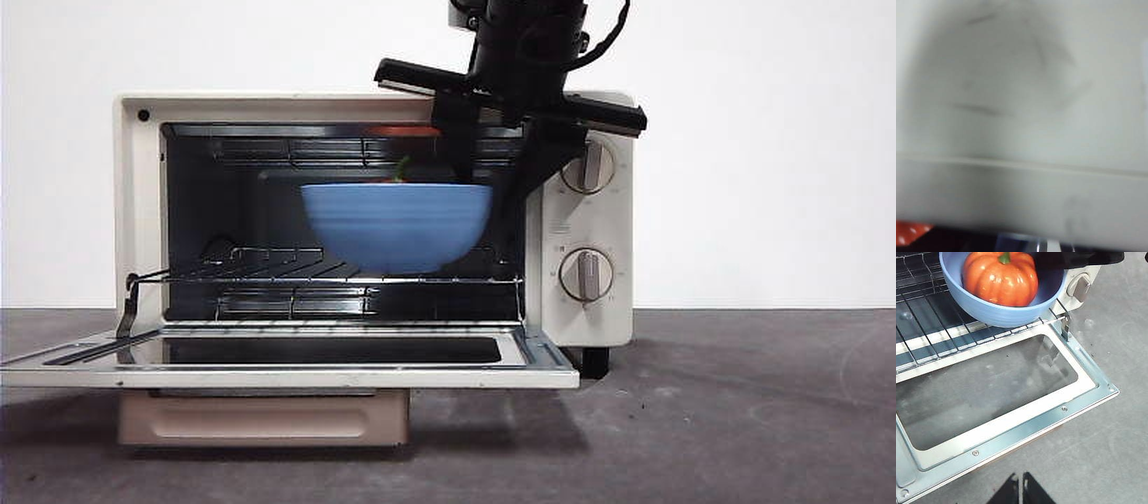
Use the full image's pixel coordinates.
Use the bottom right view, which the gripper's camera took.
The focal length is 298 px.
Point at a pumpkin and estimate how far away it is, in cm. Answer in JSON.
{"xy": [1000, 278], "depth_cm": 29.8}
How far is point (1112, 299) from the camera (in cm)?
55.5
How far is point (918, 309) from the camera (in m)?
0.411
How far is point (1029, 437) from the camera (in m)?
0.333
